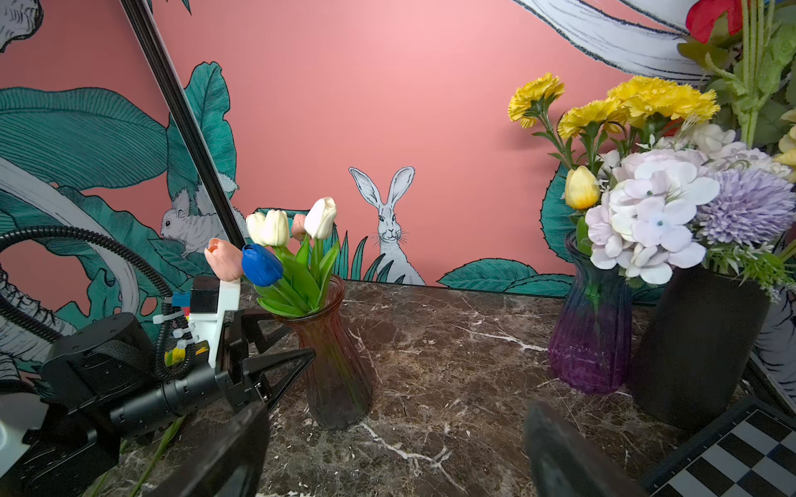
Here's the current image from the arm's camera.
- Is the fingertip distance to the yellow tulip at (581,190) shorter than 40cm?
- Yep.
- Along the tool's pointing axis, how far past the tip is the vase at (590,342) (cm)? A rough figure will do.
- 24cm.
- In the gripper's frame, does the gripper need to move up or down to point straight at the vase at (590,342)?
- Down.
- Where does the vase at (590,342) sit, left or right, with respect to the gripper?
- Right.
